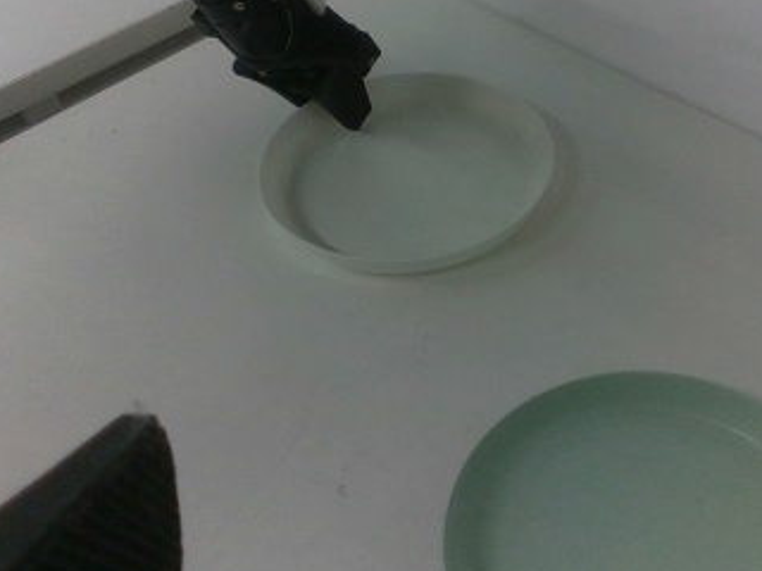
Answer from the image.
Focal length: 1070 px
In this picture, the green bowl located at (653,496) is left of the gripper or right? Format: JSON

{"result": "right"}

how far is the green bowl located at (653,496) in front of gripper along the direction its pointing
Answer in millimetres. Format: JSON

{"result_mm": 329}

